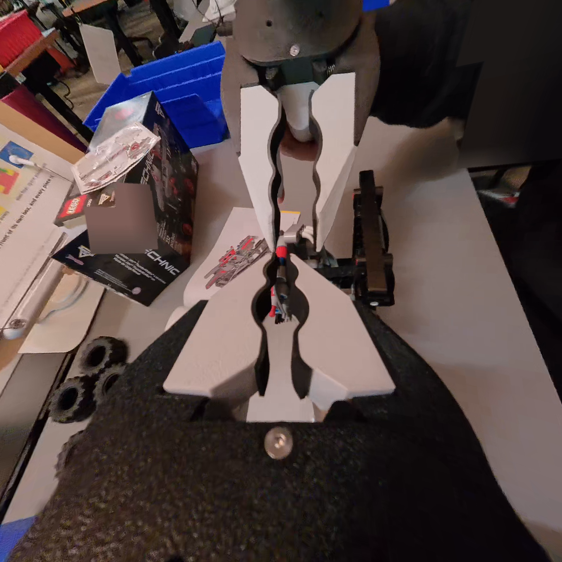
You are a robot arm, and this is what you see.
Prompt: Depth of the sub-assembly at x=293, y=235 from the viewer?
Options: 14.8 centimeters | 27.6 centimeters
Response: 14.8 centimeters

Prompt: Tell me the distance between the camera and the surface at x=279, y=404.
Options: 14.2 centimeters | 89.6 centimeters | 48.4 centimeters | 26.2 centimeters
Response: 26.2 centimeters

Prompt: Find the distance between the surface at x=243, y=26 and the camera.
Options: 14.1 centimeters | 6.8 centimeters
Response: 14.1 centimeters

Prompt: Please compare the surface at x=205, y=1 and the surface at x=529, y=250 and say which is nearer to the camera.
Options: the surface at x=205, y=1 | the surface at x=529, y=250
Response: the surface at x=529, y=250

